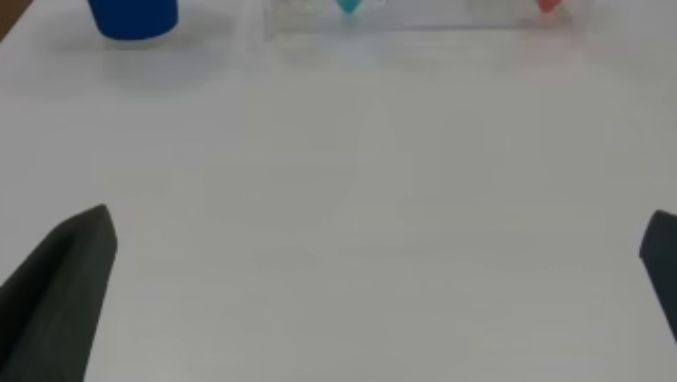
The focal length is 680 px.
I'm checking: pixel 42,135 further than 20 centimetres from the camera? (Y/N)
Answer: Y
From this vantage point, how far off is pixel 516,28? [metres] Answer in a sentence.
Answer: The distance between the lens and pixel 516,28 is 0.521 metres.
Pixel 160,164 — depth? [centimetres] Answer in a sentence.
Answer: From the lens, pixel 160,164 is about 38.5 centimetres away.
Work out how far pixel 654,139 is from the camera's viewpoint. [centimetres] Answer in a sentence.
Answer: Pixel 654,139 sits 40.6 centimetres from the camera.
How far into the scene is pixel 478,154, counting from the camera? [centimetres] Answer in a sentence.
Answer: Pixel 478,154 is at a depth of 39.4 centimetres.
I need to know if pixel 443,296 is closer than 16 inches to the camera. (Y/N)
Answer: Y
